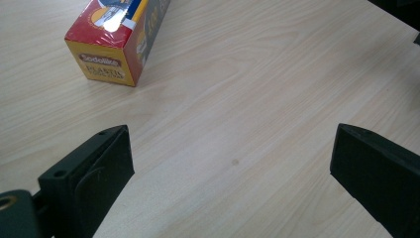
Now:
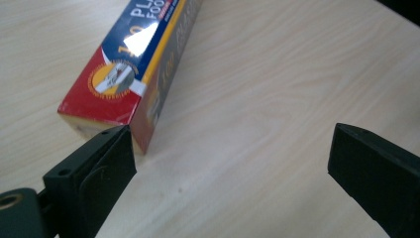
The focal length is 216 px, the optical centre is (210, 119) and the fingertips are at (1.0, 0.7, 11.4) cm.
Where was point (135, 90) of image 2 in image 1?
[127, 25]
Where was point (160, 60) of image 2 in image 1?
[146, 8]
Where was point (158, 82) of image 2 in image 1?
[144, 27]
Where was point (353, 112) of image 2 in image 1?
[306, 58]
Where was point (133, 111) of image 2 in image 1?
[125, 39]
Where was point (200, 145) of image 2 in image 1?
[180, 80]
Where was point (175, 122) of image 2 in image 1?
[160, 64]
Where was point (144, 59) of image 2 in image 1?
[132, 4]
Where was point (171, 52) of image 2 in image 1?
[155, 6]
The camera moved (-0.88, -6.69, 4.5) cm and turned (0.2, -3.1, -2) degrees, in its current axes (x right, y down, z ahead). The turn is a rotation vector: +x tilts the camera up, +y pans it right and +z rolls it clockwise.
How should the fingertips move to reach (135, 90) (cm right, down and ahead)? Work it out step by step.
Same point in image 1: (127, 25)
Lens distortion: small
Corrected for the turn = (127, 25) rotated by (-0.2, 3.1, 2) degrees = (143, 25)
Shift in y = 25 - 90 = -65 px
Pixels from centre = 25 - 119 = -94 px
Depth = (focal length * move down - pixels from centre * move ahead) / shift = (216 * (-6.69) - (-94) * 4.5) / (-65) = (-1445.04 - (-423)) / (-65) = -1022.04 / (-65) = 15.7 cm
Right of the camera = (x - centre x) * depth / focal length = (135 - 210) * 15.7 / 216 = -5.5 cm
Down from the camera = (y - centre y) * depth / focal length = (90 - 119) * 15.7 / 216 = -2.1 cm
Offset = (right, down, depth) - fingertips = (-5.5, -2.1, 15.7) - (1.0, 0.7, 11.4) = (-6.5, -2.8, 4.3) cm
Would the fingertips close on that exact spot? no
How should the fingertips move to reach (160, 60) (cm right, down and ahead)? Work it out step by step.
Same point in image 1: (146, 8)
Lens distortion: small
Corrected for the turn = (146, 8) rotated by (-0.2, 3.1, 2) degrees = (162, 9)
Shift in y = 9 - 60 = -51 px
Pixels from centre = 9 - 119 = -110 px
Depth = (focal length * move down - pixels from centre * move ahead) / shift = (216 * (-6.69) - (-110) * 4.5) / (-51) = (-1445.04 - (-495)) / (-51) = -950.04 / (-51) = 18.6 cm
Right of the camera = (x - centre x) * depth / focal length = (160 - 210) * 18.6 / 216 = -4.3 cm
Down from the camera = (y - centre y) * depth / focal length = (60 - 119) * 18.6 / 216 = -5.1 cm
Offset = (right, down, depth) - fingertips = (-4.3, -5.1, 18.6) - (1.0, 0.7, 11.4) = (-5.3, -5.8, 7.2) cm
Would the fingertips close on that exact spot? no
